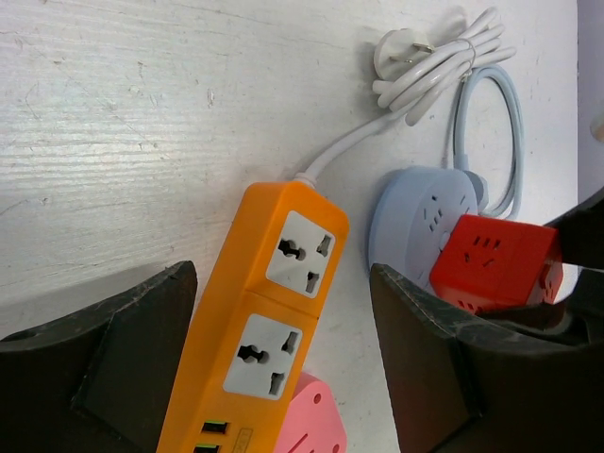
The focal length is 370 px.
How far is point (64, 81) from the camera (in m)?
0.14
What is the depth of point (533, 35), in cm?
42.7
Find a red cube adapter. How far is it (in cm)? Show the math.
Location: (495, 264)
Edges: (437, 258), (562, 277)
Apparent size = √((562 − 437)² + (277 − 258)²) = 126 px
True size ≈ 8.2 cm
Distance = focal length × true size ÷ apparent size = 370 × 8.2 ÷ 126 = 24.1 cm
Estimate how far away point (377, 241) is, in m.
0.24
